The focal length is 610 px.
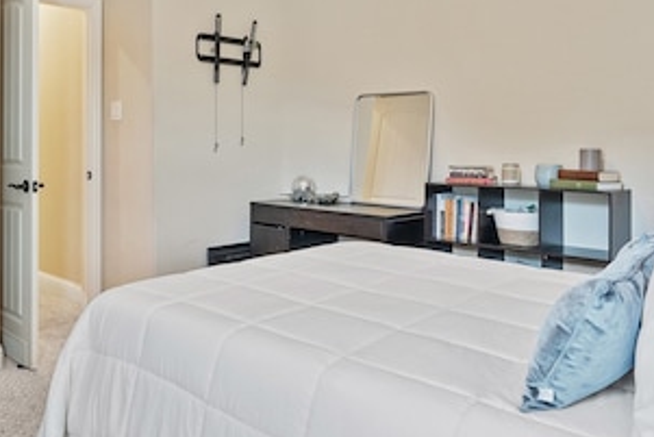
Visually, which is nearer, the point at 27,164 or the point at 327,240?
the point at 27,164

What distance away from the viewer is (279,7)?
4430 millimetres

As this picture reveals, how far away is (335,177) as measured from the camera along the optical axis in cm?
428

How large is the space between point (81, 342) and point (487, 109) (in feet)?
8.77

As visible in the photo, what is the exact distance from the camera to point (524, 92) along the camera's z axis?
3452mm

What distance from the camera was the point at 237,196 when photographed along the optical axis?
424 cm

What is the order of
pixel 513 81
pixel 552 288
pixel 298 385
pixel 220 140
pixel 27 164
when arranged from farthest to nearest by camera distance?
1. pixel 220 140
2. pixel 513 81
3. pixel 27 164
4. pixel 552 288
5. pixel 298 385

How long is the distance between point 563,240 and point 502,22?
4.04 ft

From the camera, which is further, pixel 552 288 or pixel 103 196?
pixel 103 196

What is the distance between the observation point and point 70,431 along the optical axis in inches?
66.2

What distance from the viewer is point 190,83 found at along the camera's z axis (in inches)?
151

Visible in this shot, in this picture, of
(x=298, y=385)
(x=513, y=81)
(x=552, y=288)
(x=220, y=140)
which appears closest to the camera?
(x=298, y=385)

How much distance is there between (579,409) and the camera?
1.14 m

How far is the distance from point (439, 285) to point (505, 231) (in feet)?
4.84

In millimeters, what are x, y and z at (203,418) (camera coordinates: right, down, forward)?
(-284, 437, 1389)

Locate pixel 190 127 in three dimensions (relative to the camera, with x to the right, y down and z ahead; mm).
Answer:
(-916, -611, 3886)

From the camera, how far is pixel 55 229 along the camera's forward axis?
14.5ft

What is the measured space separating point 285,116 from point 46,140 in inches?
73.1

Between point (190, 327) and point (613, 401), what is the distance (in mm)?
883

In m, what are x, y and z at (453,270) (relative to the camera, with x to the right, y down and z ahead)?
(0.41, 0.16, 2.17)

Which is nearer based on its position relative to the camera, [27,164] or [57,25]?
[27,164]

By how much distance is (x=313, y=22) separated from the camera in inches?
169

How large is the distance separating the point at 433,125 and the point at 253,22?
1509mm
